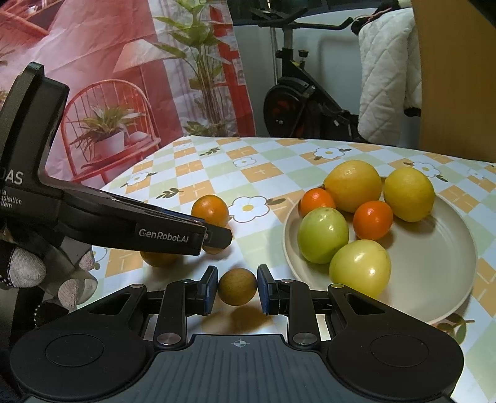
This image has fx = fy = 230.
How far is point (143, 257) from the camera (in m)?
0.217
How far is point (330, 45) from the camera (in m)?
0.993
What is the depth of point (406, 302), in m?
0.137
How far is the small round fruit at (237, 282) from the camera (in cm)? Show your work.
Physical size ≈ 2.4 cm
Edge pixels: (237, 267), (237, 306)
Size in pixels = 306 − 267 = 39 px
Depth = focal length × physical size / size in pixels = 230 × 2.4 / 39 = 14.2 cm
